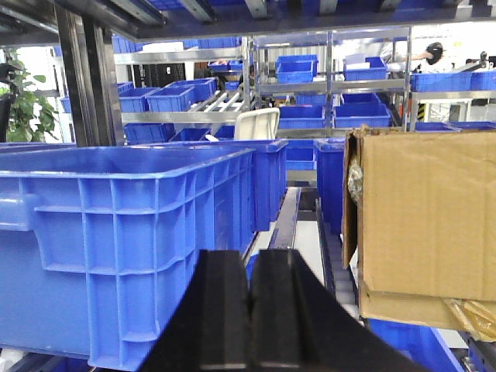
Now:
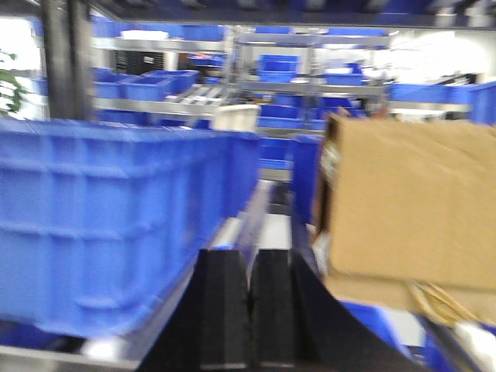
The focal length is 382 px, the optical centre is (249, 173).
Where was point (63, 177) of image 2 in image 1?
[97, 217]
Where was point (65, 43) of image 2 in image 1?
[86, 66]
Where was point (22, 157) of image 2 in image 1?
[60, 202]
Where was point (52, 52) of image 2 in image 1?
[75, 76]
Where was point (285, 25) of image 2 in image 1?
[298, 30]
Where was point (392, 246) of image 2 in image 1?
[424, 261]
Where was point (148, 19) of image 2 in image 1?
[166, 38]
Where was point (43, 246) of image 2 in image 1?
[84, 284]
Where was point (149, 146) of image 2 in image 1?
[176, 182]
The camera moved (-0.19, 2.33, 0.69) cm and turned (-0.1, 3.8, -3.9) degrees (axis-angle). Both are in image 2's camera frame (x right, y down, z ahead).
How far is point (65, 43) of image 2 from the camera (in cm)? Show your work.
Match in image 1: (86, 66)
Lens distortion: small
Without the rotation = (86, 66) rotated by (0.1, -3.8, 3.9) degrees = (63, 50)
Disparity in y = 50 - 43 = 7 px, too small to triangulate
Depth by eye ~ 94.9 cm
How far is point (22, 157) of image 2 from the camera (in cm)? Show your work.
Match in image 1: (60, 202)
Lens distortion: small
Without the rotation = (60, 202) rotated by (0.1, -3.8, 3.9) degrees = (26, 188)
Disparity in y = 188 - 157 = 31 px
Pixels from centre = 188 - 173 = 15 px
Depth = (focal length * move down - pixels from centre * move ahead) / disparity = (382 * 2.33 - 15 * 0.69) / 31 = (890.06 - 10.35) / 31 = 879.71 / 31 = 28.4 cm
